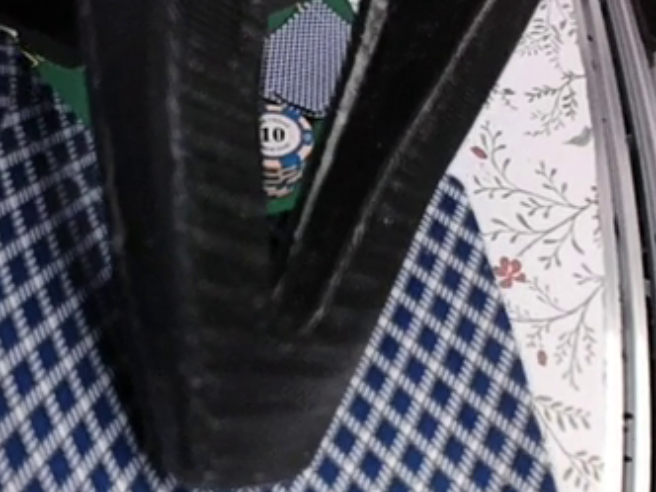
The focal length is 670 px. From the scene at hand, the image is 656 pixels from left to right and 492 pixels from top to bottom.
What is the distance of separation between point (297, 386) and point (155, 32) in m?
0.034

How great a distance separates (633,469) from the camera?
315mm

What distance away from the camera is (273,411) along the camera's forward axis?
61 mm

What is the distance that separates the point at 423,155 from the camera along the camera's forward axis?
0.069 m

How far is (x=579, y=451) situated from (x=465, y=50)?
279 mm

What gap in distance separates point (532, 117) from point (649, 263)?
117 mm

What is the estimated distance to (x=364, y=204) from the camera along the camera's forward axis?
6.5cm

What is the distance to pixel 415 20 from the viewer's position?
7.2cm

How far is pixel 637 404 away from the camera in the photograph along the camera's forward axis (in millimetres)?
333

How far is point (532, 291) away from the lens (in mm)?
342

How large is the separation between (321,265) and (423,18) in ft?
0.099

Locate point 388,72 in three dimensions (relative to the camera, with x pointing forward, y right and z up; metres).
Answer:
(0.070, 0.007, 0.018)

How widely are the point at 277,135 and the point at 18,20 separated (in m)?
0.241

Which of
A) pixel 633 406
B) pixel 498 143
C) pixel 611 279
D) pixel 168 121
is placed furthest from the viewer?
pixel 498 143

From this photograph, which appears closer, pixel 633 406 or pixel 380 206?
pixel 380 206

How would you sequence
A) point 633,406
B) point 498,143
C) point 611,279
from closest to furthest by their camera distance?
point 633,406
point 611,279
point 498,143

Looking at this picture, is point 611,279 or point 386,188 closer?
point 386,188

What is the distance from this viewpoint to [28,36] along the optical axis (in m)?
0.096

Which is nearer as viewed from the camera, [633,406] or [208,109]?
[208,109]

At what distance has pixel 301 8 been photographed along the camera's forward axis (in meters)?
0.426

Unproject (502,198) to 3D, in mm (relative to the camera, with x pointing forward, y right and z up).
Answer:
(371, 99, 26)

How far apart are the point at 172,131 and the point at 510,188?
1.141ft

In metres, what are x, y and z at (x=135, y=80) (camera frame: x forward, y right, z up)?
(0.049, -0.015, 0.013)
